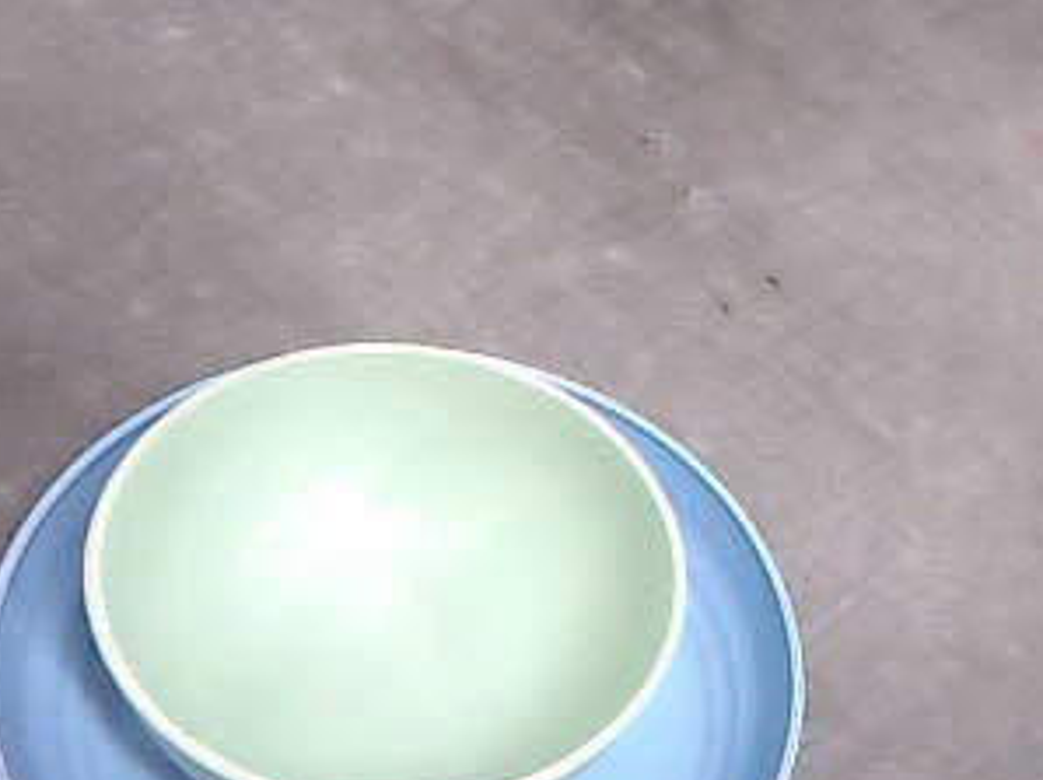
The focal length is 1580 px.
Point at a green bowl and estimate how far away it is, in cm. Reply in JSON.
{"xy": [390, 578], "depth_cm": 43.4}
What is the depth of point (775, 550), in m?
0.478
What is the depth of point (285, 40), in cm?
57.8
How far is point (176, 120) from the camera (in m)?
0.538
